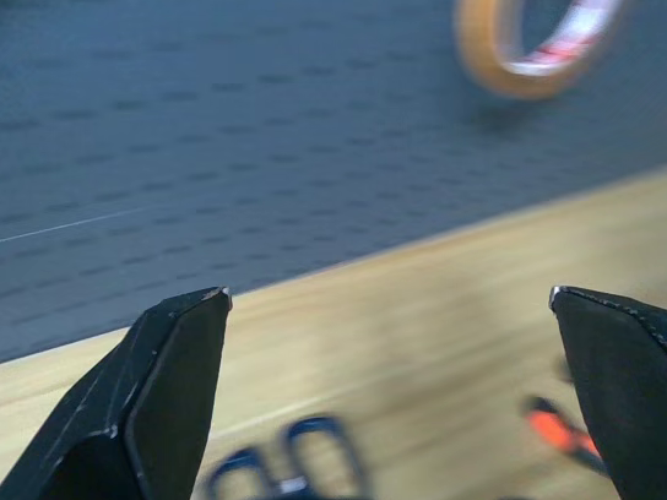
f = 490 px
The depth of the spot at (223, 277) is 32 cm.
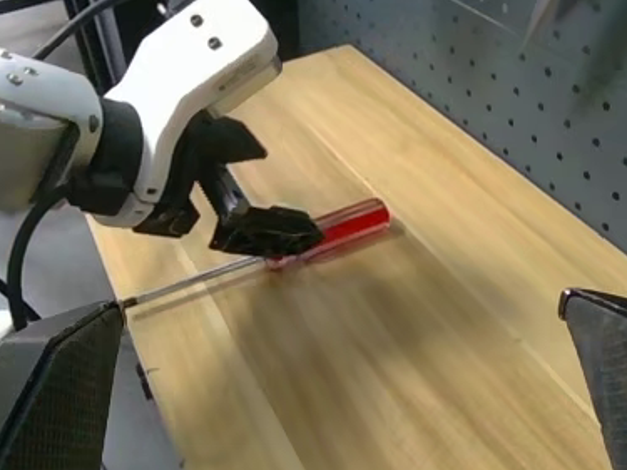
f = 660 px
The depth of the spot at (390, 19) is 55 cm.
